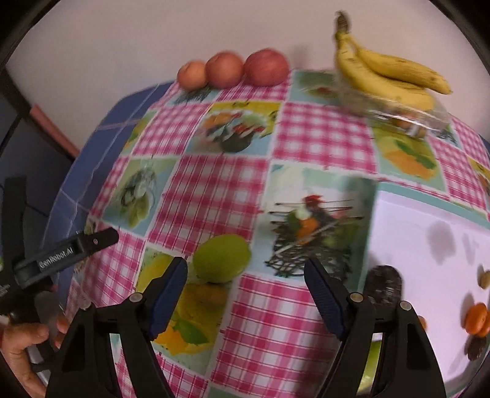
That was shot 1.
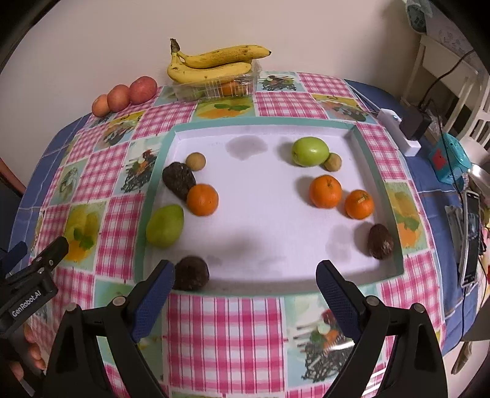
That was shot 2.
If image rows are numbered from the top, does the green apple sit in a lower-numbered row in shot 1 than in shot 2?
No
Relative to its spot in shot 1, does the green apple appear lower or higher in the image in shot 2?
Higher
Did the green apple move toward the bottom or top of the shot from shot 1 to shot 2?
Top
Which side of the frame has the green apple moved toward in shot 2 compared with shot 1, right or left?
Right
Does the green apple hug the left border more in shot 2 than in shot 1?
No
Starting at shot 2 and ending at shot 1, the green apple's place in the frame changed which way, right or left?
Left
